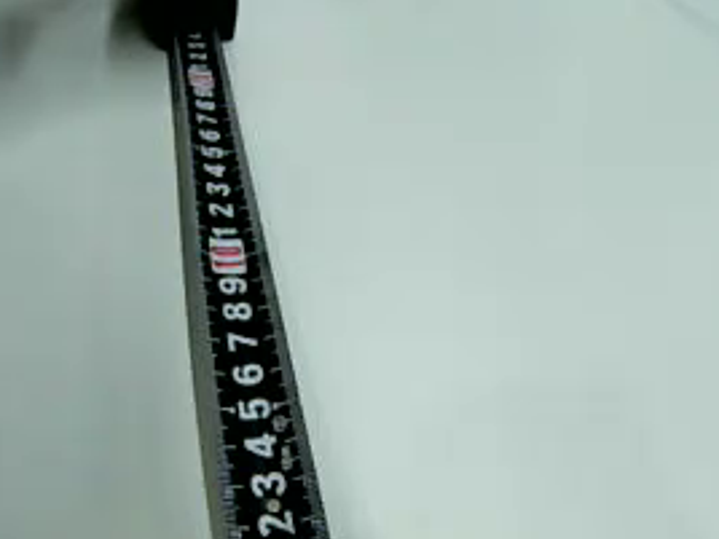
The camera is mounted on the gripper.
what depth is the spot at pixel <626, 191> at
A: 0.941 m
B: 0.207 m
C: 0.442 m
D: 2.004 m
B: 0.207 m
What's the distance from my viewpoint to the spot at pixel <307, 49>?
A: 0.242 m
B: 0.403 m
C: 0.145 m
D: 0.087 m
A: 0.242 m
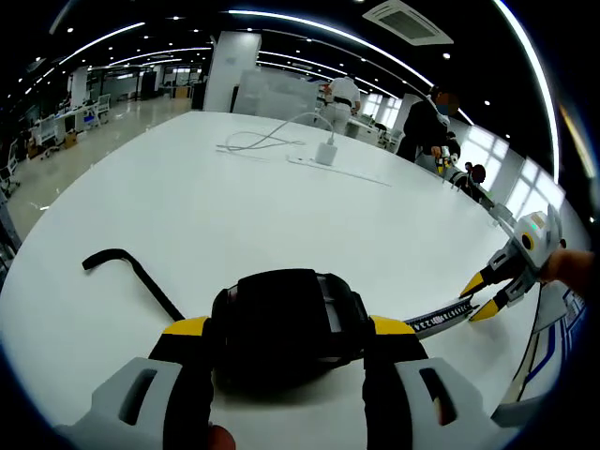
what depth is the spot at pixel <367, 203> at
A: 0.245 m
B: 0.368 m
B: 0.368 m
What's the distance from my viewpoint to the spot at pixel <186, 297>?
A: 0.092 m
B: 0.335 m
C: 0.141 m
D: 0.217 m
C: 0.141 m
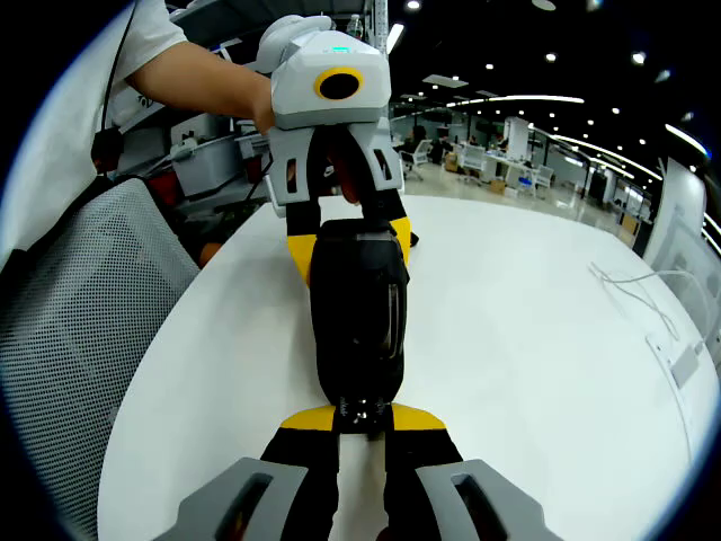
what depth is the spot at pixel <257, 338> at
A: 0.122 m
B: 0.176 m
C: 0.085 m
B: 0.176 m
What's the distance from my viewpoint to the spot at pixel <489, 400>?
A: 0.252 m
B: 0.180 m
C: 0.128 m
C: 0.128 m
